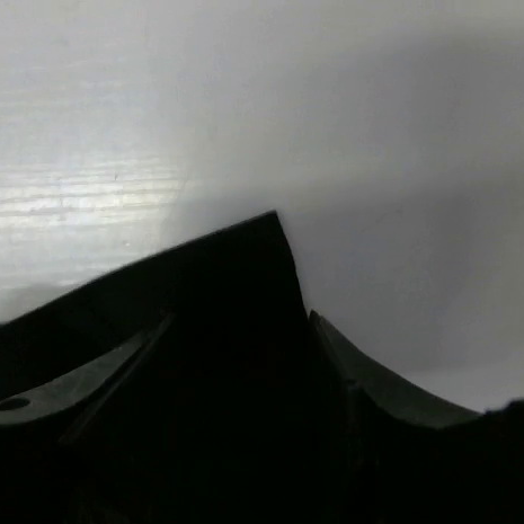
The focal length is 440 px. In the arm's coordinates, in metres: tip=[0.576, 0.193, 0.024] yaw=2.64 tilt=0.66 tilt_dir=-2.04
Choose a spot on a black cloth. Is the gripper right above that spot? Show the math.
Black cloth: pixel (228, 272)
Going straight down, the gripper lands at: (242, 323)
Offset right in the image ≈ -0.004 m
Offset up in the image ≈ 0.017 m
Image right, in the arm's axes = (cos(yaw), sin(yaw)) = (cos(2.64), sin(2.64)) = (-0.877, 0.481)
Image up, in the arm's axes = (-sin(yaw), cos(yaw)) = (-0.481, -0.877)
Move = offset right × image right + offset up × image up = -0.004 × (-0.877, 0.481) + 0.017 × (-0.481, -0.877) = (-0.005, -0.017) m
Target = tip + move = (0.576, 0.193) + (-0.005, -0.017) = (0.571, 0.176) m
Length of the move = √((-0.005)² + (-0.017)²) = 0.018 m
Lined up (within 0.02 m)? 0.018 < 0.02, so yes
